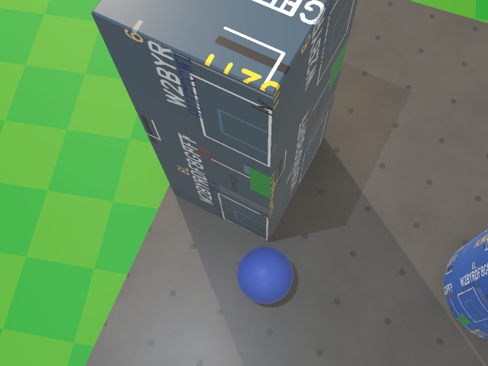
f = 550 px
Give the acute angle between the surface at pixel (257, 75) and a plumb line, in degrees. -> 90
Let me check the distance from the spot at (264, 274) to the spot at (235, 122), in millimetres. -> 150
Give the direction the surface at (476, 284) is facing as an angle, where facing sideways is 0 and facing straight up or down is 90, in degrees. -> 0
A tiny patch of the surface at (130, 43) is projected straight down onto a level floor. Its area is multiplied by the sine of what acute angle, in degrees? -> 0
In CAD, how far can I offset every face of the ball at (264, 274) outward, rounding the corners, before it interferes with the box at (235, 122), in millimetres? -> 9
